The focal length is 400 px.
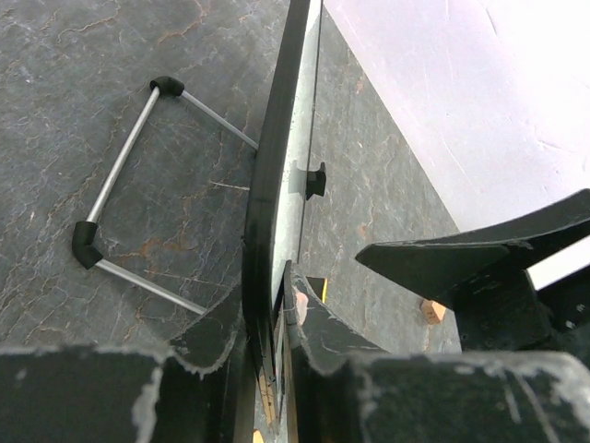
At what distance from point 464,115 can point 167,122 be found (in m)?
0.489

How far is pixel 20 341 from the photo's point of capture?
0.570 ft

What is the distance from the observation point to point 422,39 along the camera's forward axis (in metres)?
0.580

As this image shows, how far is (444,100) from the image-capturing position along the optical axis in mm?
613

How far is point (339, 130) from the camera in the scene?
47.7 centimetres

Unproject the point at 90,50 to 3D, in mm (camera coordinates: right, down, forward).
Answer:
(-134, -112, 253)

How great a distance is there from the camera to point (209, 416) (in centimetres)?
4.8

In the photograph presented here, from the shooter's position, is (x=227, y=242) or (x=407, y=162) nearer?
(x=227, y=242)

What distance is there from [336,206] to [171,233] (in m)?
0.202

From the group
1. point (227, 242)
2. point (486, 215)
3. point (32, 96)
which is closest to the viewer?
point (32, 96)

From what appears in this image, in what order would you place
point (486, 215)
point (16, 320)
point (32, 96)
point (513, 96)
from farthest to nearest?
point (486, 215), point (513, 96), point (32, 96), point (16, 320)

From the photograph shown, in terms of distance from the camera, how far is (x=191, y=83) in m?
0.313

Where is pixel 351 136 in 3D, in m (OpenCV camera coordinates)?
(0.069, -0.105, 0.494)

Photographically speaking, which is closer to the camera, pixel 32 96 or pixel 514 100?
pixel 32 96

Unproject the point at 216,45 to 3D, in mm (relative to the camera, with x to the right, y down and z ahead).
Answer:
(-71, -158, 353)

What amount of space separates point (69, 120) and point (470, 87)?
54.8cm

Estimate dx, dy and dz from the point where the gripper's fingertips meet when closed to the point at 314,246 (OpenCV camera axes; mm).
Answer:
(27, 4, 214)

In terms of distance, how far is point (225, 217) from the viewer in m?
0.293

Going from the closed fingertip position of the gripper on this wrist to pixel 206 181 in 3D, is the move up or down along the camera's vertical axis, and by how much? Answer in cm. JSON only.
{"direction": "up", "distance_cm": 4.9}

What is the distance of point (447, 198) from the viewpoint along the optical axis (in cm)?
67.6

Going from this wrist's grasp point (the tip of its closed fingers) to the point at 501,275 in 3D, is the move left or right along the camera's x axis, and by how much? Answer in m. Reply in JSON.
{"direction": "right", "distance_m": 0.125}

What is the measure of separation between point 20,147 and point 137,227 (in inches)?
2.92

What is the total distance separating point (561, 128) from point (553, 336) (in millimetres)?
491

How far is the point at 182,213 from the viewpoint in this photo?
0.265m

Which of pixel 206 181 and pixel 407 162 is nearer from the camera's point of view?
pixel 206 181

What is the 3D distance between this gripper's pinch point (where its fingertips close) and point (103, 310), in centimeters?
11.2

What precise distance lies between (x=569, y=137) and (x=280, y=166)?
0.635 meters
